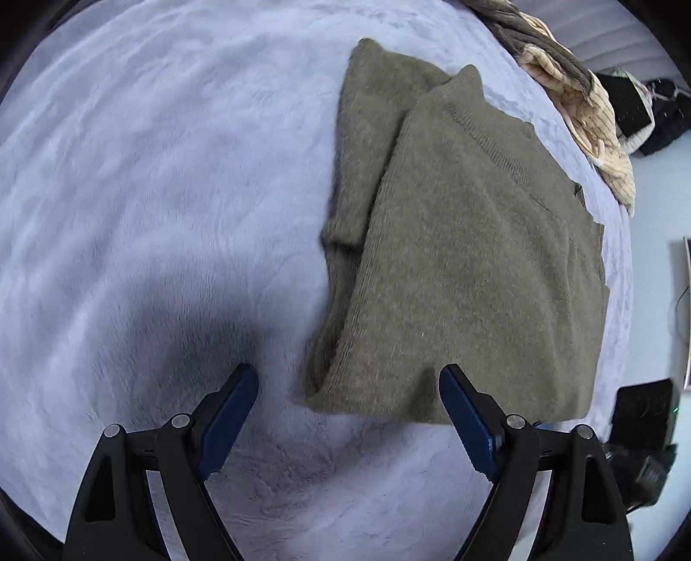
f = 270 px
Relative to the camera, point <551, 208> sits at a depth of 19.1 centimeters.
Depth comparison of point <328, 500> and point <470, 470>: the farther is point <470, 470>.
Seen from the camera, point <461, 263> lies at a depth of 13.9 centimeters.
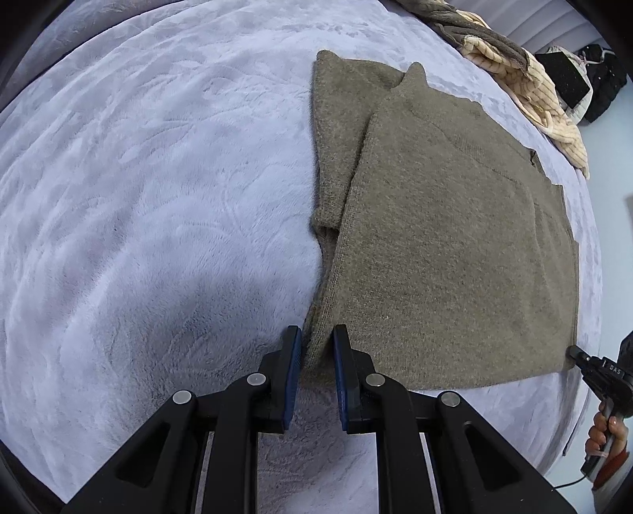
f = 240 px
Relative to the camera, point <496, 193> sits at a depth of 16.2 centimeters.
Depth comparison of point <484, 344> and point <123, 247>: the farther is point <484, 344>.
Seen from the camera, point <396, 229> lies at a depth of 13.1 centimeters.
